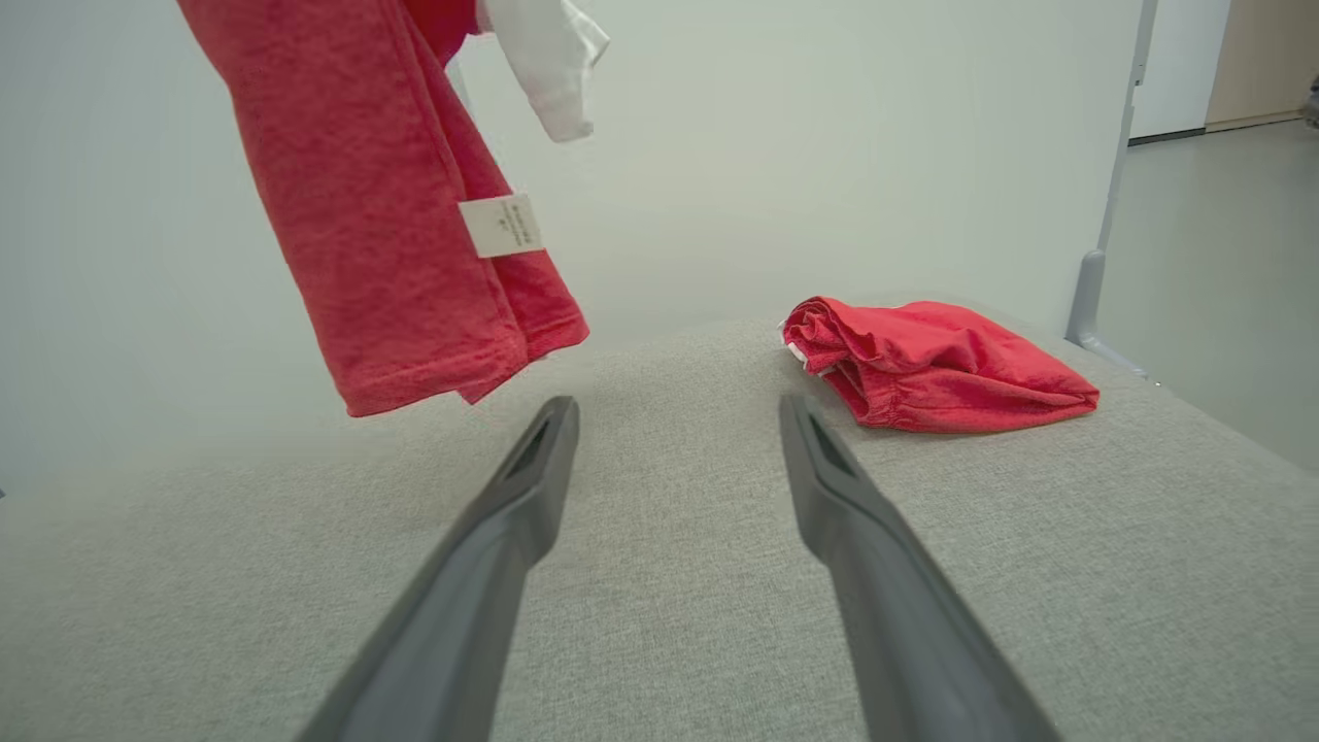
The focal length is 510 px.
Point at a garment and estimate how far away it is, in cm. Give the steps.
Location: (932, 372)
Opposite edges: (801, 361), (1076, 373)
Size in the image = √((1076 - 801)² + (373 - 361)²) = 275 px
True size ≈ 16.6 cm
Depth = focal length × true size / size in the image = 510 × 16.6 / 275 = 30.8 cm
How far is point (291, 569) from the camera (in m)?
0.29
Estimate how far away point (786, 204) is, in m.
0.76
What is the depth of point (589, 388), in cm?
42.6
